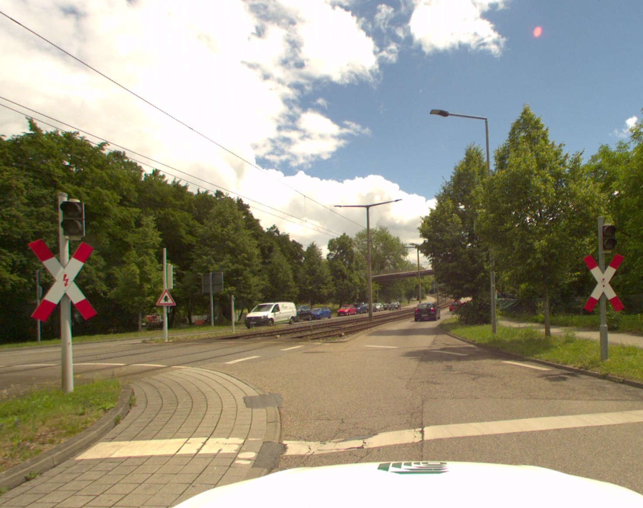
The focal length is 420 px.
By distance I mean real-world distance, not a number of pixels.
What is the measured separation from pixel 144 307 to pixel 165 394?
23445 millimetres

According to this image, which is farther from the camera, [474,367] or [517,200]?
[517,200]

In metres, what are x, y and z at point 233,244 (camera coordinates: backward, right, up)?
(-38.87, -7.00, 0.65)

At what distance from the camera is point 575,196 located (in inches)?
450

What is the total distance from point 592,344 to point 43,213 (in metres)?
31.4

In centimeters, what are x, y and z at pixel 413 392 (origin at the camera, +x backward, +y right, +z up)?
(-698, 160, -235)

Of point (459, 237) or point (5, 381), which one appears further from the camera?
point (459, 237)

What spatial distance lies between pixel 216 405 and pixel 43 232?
27.9 meters

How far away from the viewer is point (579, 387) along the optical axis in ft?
21.3

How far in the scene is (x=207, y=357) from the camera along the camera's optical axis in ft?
42.9

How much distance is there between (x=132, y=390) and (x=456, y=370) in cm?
606

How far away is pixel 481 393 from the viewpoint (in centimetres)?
655

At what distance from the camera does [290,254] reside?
2737 inches

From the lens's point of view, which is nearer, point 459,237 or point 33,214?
point 459,237

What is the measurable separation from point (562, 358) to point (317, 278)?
4787 cm

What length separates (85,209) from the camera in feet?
114

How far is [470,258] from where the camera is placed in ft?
67.7

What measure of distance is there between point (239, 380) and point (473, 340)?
9.19 meters

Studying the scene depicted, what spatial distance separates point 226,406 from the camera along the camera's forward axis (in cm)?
642

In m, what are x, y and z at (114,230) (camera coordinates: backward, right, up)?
(-36.29, -15.06, 1.54)

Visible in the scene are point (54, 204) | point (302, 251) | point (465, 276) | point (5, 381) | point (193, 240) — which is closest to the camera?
point (5, 381)

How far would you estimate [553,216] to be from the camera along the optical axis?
39.6 ft

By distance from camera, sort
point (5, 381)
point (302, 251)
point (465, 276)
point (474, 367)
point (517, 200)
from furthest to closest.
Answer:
point (302, 251)
point (465, 276)
point (517, 200)
point (5, 381)
point (474, 367)
